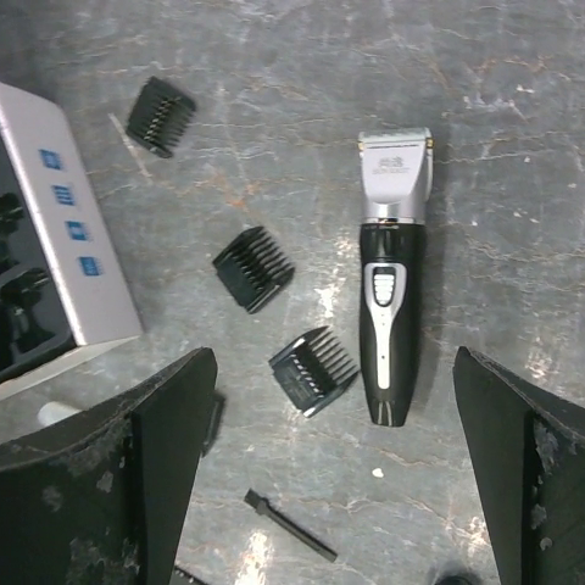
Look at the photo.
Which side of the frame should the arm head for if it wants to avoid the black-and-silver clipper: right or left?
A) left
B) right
A)
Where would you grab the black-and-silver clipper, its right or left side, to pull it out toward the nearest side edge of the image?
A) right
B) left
A)
